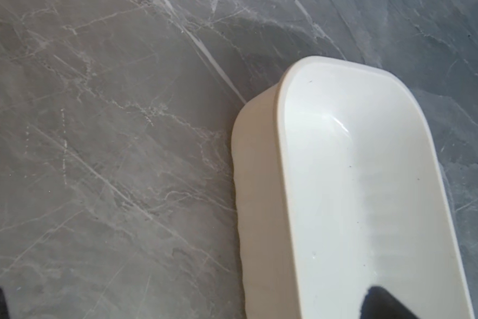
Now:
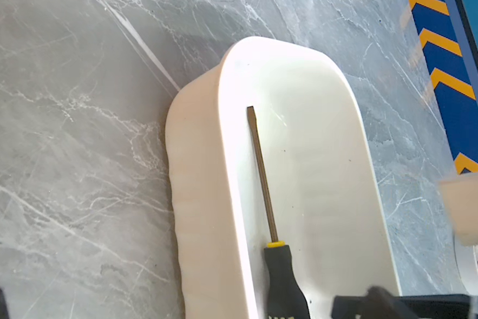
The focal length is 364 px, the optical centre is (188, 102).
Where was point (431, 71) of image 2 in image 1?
out of view
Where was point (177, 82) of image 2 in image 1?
[243, 96]
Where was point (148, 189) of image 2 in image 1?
[215, 188]
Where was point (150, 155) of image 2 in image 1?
[217, 158]
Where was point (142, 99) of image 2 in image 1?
[211, 109]
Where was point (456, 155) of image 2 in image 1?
out of view
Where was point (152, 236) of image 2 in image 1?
[217, 230]
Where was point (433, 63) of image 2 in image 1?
out of view
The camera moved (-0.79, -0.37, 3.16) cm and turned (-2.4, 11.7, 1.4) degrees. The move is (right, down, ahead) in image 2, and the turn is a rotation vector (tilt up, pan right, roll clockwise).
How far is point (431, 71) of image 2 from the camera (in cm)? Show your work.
In image 1: out of view, so can't triangulate
Estimated depth ≈ 76.3 cm
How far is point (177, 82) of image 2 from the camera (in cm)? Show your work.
In image 1: (243, 96)
Lens distortion: small
With the camera's turn undone = (243, 96) rotated by (2.4, -11.7, -1.4) degrees = (168, 80)
Disparity in x = 168 - 177 = -9 px, too small to triangulate
Estimated depth ≈ 25.9 cm
